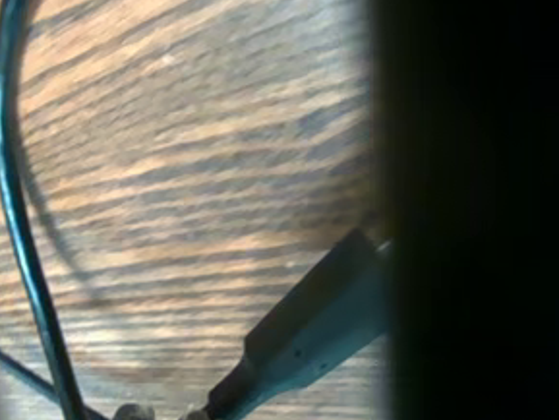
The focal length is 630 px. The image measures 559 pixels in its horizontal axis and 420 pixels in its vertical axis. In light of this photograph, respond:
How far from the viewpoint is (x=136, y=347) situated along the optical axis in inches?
6.00

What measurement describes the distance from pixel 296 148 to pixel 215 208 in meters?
0.022

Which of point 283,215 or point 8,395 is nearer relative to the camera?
point 283,215

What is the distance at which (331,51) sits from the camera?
0.092 metres

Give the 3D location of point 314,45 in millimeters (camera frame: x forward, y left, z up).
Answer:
(92, -5, 24)

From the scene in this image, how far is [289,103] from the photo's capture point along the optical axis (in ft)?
0.324

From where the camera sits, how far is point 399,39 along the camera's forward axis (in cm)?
8.7

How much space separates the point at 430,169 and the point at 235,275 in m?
0.046

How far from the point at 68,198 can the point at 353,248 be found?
0.064 meters

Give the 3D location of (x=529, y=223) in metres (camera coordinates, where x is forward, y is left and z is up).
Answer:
(0.094, -0.034, -0.002)

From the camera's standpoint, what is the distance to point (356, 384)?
125 mm

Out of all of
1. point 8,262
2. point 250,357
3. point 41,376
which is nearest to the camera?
point 250,357

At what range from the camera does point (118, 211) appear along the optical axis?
12.8 cm

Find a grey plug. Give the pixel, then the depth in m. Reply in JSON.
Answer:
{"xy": [318, 330], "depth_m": 0.115}

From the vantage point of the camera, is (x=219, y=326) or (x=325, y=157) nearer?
(x=325, y=157)

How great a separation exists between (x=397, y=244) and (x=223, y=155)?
0.106ft

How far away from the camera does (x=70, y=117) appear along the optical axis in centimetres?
11.9

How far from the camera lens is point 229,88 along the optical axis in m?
0.102
